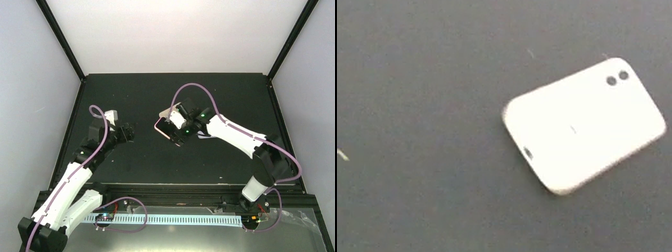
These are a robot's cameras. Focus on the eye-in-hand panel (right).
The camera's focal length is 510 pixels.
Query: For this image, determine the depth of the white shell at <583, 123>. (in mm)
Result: 401 millimeters.
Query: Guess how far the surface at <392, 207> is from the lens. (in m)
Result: 0.304 meters.
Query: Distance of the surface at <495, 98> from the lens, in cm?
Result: 38.5 centimeters.
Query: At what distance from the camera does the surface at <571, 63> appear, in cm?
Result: 44.6 centimeters.
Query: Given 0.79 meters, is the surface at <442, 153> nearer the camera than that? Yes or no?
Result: Yes.
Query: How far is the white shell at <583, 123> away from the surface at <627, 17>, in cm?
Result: 17.1 centimeters.
